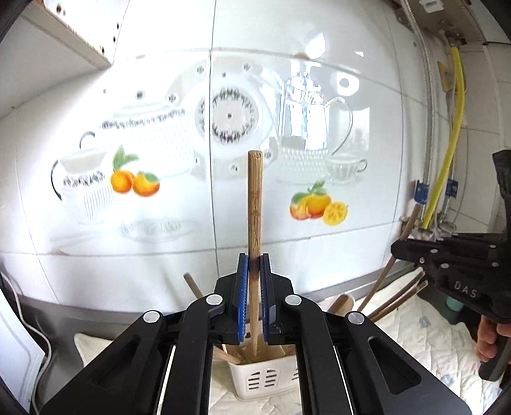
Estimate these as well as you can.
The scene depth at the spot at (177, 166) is 21.6 cm.
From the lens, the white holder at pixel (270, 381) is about 19.7 cm away.
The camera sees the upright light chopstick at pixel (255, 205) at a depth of 10.2 cm.
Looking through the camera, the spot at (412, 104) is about 27.3 cm away.
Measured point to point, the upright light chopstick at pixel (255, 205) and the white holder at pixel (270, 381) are 25.2 cm apart.
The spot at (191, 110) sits 20.2 cm from the camera.
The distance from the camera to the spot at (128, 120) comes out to 18.4 cm.
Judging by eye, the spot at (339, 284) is 33.9 cm from the camera.
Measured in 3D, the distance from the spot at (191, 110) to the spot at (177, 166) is 6.5 cm.
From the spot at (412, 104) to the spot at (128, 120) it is 47.4 cm.
